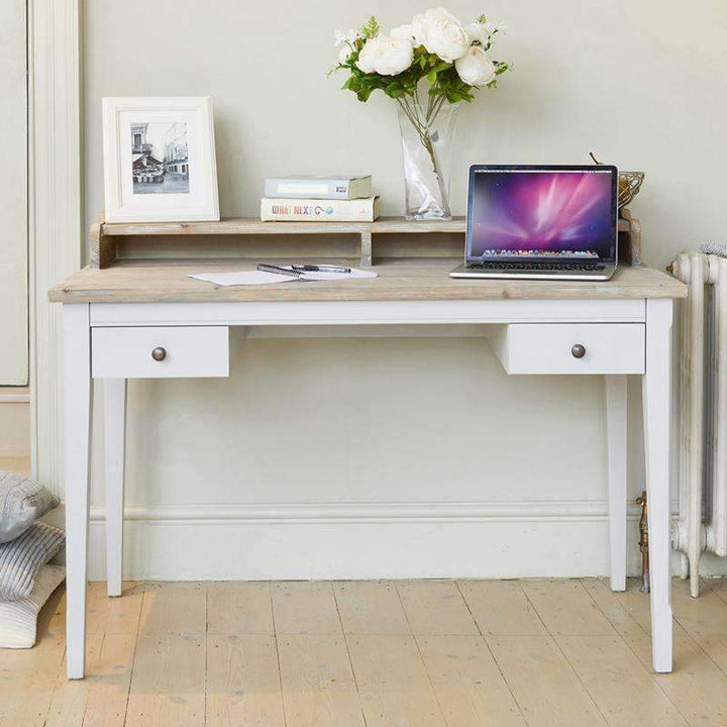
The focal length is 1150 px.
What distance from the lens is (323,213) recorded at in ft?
8.28

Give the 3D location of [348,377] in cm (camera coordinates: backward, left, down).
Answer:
(-278, 4, 3)

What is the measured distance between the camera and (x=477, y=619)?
2578 mm

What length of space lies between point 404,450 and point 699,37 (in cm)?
119

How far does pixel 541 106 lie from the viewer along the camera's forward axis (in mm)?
2707

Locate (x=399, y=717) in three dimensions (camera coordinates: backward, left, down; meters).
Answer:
(-2.12, -0.07, 0.65)

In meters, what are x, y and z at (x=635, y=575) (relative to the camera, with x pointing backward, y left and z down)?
(-2.84, -0.67, 0.52)

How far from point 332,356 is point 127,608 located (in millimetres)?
752

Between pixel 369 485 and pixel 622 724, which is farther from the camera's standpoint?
pixel 369 485

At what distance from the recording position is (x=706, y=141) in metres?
2.73

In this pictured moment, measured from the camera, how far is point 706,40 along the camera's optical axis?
2689 millimetres

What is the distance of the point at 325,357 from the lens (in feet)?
9.10

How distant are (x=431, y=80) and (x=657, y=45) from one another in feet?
1.97

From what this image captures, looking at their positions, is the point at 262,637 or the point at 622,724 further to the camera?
the point at 262,637

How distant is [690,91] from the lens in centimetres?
271

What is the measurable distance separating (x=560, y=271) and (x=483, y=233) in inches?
8.3

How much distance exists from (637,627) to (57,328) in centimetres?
150

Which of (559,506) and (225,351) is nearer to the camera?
(225,351)

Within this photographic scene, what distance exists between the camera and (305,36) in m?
2.66

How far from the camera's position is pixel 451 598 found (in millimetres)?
2707

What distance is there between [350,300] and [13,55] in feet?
7.00
